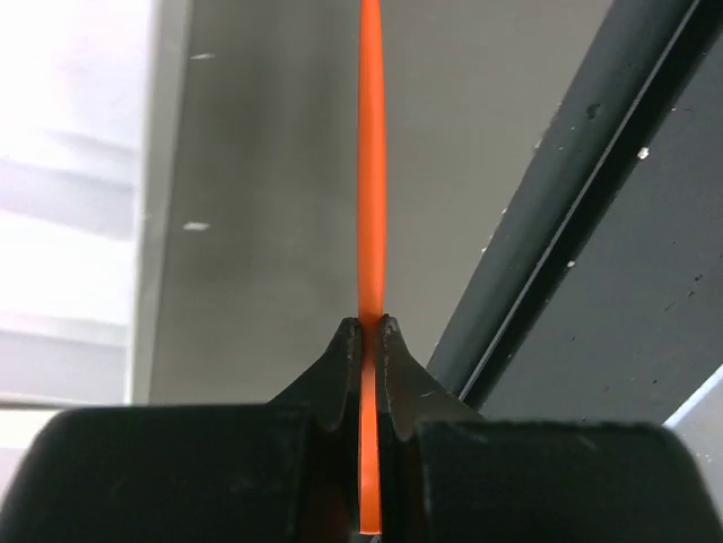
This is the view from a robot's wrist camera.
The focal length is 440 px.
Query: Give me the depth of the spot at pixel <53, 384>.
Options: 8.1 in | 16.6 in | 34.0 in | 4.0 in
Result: 8.1 in
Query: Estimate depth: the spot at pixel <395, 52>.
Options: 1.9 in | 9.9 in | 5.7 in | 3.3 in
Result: 5.7 in
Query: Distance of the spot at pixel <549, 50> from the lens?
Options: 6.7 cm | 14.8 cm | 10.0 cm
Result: 14.8 cm
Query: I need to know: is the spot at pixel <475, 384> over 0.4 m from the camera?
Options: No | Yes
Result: No
